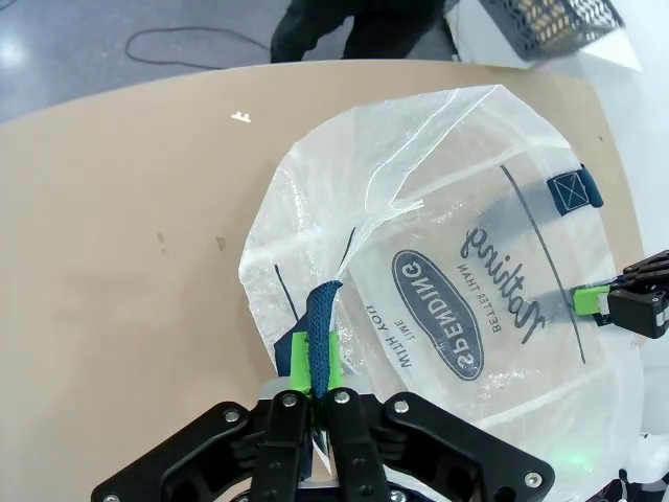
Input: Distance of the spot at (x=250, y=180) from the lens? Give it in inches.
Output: Roughly 14.6 in from the viewpoint.
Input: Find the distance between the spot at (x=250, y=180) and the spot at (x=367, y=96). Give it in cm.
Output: Best guess: 18.3 cm.
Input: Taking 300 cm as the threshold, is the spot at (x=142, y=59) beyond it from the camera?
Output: No
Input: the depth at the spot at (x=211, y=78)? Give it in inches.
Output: Somewhere near 14.3 in.
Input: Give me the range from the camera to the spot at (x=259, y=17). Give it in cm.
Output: Maybe 134.1 cm.
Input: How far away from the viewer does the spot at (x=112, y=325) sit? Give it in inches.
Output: It's roughly 12.2 in from the lens.
